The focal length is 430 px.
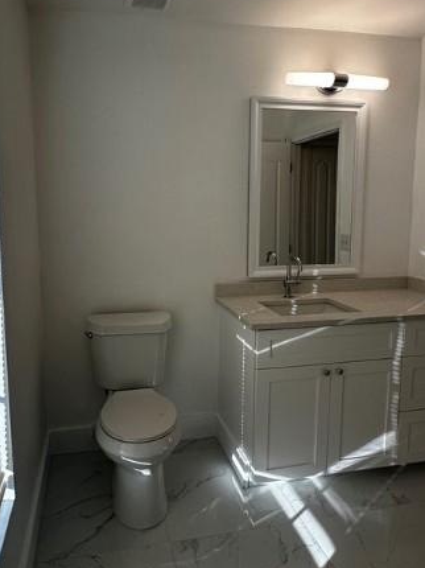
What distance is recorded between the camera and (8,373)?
136 cm

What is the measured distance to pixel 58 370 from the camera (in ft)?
7.60

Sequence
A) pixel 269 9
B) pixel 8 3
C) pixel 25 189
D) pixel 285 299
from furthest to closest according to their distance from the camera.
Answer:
pixel 285 299 > pixel 269 9 > pixel 25 189 > pixel 8 3

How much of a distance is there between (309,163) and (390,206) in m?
0.59

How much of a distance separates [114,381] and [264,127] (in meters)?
1.60

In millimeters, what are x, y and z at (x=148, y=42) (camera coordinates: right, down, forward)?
(-338, -1262, 2124)

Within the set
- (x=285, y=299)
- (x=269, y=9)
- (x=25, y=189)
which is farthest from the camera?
(x=285, y=299)

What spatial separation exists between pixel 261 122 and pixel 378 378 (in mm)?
1465

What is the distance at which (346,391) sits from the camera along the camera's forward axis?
7.30ft

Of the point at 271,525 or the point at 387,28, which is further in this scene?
the point at 387,28

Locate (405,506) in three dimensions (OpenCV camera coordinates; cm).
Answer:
(88, 102, 218)

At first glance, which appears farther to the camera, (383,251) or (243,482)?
(383,251)

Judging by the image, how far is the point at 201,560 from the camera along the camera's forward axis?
1.76 meters

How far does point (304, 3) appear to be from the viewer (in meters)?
2.04

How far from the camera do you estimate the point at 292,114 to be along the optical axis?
241 centimetres

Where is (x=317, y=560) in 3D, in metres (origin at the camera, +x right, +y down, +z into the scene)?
(0.40, 1.08, 1.82)

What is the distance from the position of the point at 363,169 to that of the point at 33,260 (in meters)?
1.93

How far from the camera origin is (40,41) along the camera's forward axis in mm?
1970

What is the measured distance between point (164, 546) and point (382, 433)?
1213 mm

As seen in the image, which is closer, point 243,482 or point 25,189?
point 25,189

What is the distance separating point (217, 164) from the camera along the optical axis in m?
2.35

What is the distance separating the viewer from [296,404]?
2.16m

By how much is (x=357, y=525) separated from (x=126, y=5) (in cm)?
262
